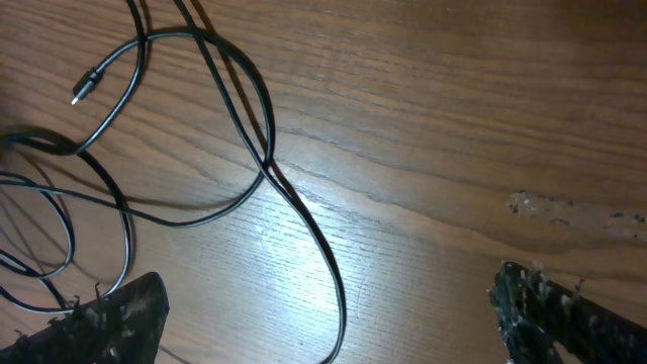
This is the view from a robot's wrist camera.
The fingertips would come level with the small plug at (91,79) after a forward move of 18 cm.
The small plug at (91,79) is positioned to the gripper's left.
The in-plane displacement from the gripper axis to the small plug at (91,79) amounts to 17 cm left and 4 cm up.
